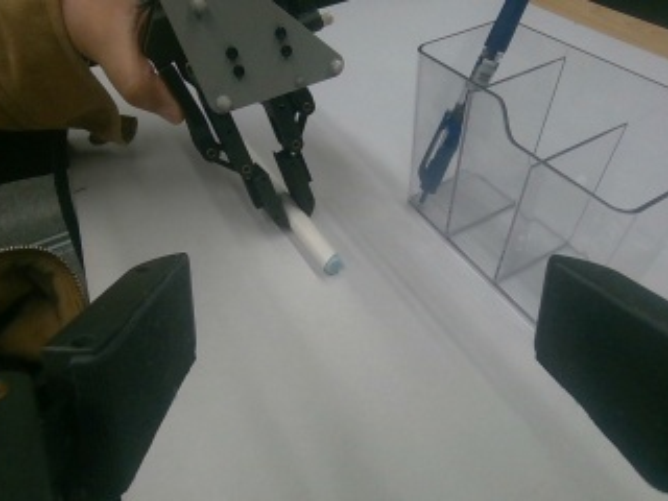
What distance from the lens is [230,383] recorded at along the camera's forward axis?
0.220 m

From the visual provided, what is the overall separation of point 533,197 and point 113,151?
0.316 meters

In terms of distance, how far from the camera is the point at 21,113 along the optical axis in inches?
10.63

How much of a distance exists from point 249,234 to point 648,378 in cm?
24.2

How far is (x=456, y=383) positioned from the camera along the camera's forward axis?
0.215 meters

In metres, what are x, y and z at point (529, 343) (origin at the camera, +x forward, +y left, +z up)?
(0.228, -0.096, -0.046)

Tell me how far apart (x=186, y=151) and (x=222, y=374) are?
0.663ft

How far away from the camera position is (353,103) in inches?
15.37

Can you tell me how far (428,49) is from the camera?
0.759 feet

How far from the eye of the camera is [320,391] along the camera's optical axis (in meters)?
0.216

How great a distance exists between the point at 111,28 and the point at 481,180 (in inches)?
7.90

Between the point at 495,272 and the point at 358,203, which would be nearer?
the point at 495,272

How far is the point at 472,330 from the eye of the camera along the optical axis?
23.4 cm

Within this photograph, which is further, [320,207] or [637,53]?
[637,53]

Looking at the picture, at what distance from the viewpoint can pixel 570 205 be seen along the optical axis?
7.18 inches

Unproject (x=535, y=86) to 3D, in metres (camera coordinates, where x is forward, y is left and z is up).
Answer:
(0.225, -0.098, 0.080)

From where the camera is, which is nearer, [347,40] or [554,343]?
[554,343]
